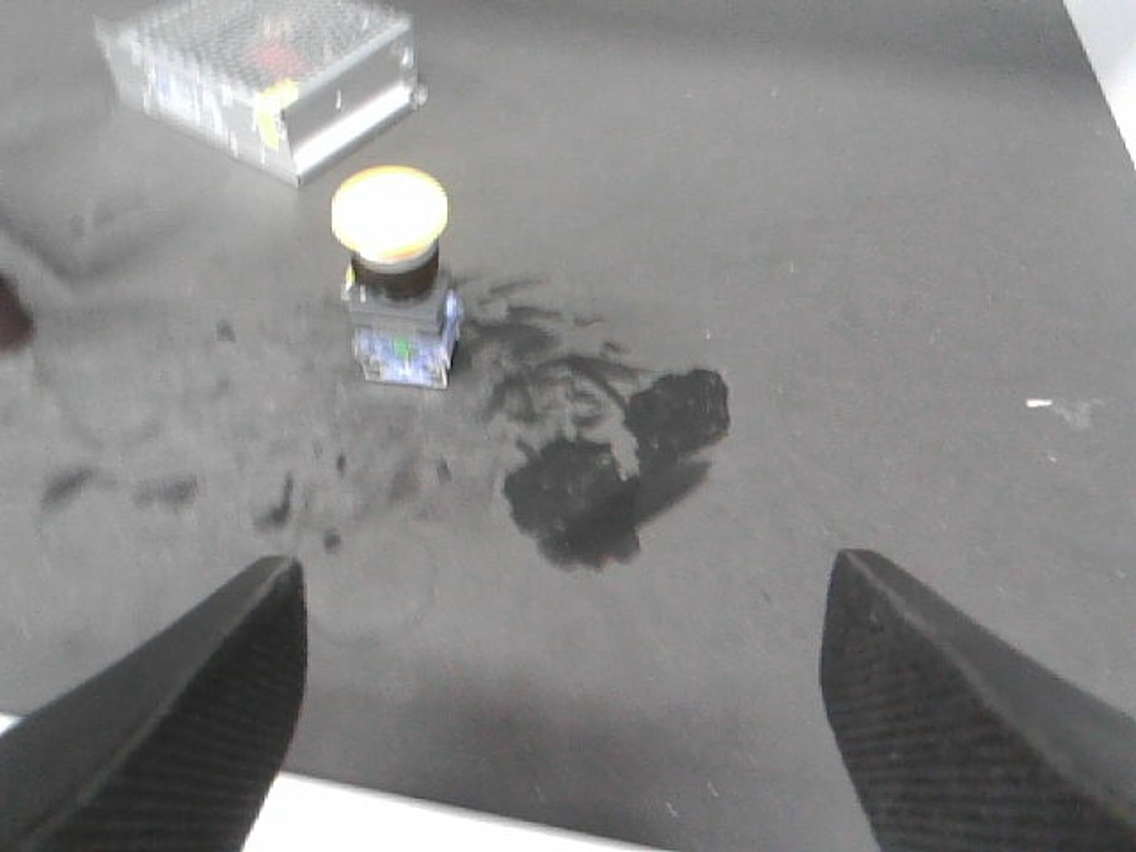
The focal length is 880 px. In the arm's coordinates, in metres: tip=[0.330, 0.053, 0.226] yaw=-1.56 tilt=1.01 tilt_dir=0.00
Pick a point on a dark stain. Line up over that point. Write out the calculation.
Dark stain: pixel (171, 492)
Spot straight below the gripper: (541, 836)
Gap right in the picture ≈ -0.130 m
Gap up in the picture ≈ 0.108 m
Picture right, in the arm's axes = (cos(yaw), sin(yaw)) = (cos(-1.56), sin(-1.56)) = (0.011, -1.000)
Picture up, in the arm's axes = (-sin(yaw), cos(yaw)) = (1.000, 0.011)
Move = gap right · picture right + gap up · picture up = -0.130 · (0.011, -1.000) + 0.108 · (1.000, 0.011) = (0.107, 0.131) m
New position = tip + move = (0.330, 0.053) + (0.107, 0.131) = (0.437, 0.184) m
Distance to move = √(0.107² + 0.131²) = 0.169 m
Lined up already (within 0.02 m)? 0.169 ≥ 0.02, so no
